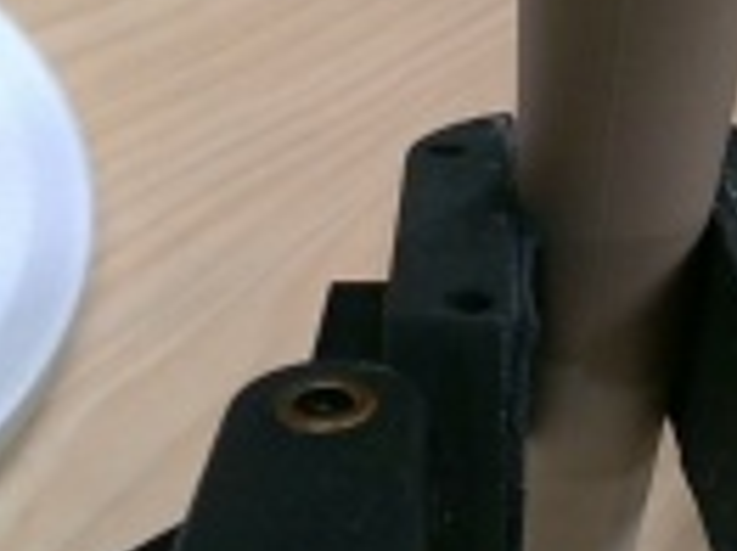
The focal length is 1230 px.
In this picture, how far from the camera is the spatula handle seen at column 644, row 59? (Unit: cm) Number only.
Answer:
7.8
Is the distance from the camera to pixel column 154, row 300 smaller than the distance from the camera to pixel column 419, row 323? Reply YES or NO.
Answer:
NO
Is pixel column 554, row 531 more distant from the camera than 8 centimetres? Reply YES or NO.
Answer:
YES
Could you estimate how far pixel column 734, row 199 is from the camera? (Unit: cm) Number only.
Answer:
9.6
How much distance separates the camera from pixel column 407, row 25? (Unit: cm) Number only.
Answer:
39.6
